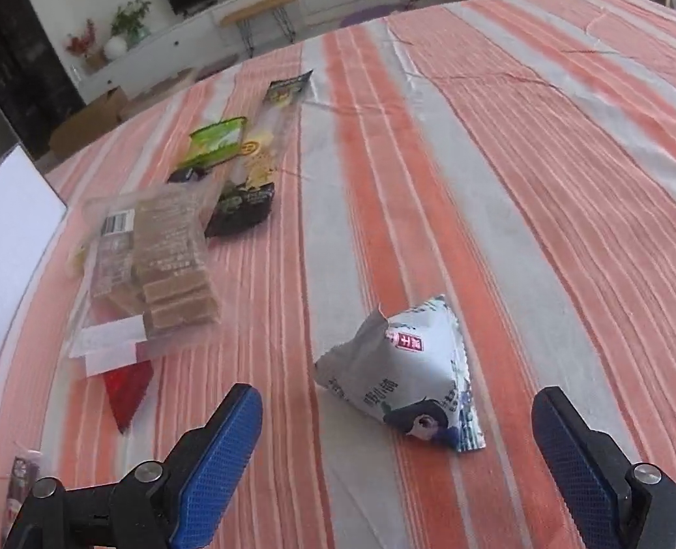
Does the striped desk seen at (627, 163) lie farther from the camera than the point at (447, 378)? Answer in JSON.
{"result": true}

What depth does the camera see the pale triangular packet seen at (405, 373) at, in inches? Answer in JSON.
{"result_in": 4.4}

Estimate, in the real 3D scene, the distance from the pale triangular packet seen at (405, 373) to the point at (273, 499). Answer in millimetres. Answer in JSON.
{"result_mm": 76}

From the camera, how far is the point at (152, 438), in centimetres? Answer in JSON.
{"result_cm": 16.7}

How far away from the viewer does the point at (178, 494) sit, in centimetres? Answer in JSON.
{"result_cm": 6.8}

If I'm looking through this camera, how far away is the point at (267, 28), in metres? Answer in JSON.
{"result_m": 2.281}

